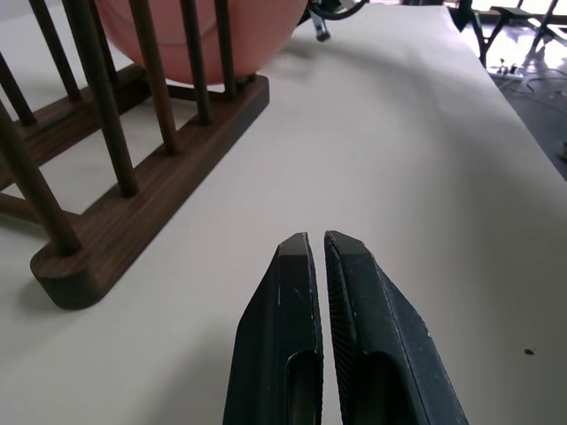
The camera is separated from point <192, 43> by 19.0 centimeters.
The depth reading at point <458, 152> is 22.7 centimeters.
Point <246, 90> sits 25.7 centimeters from the camera.
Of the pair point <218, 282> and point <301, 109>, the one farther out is point <301, 109>.
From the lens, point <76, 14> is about 12.0 centimeters away.
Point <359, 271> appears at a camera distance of 7.5 centimeters.
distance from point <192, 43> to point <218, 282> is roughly 13.2 centimeters
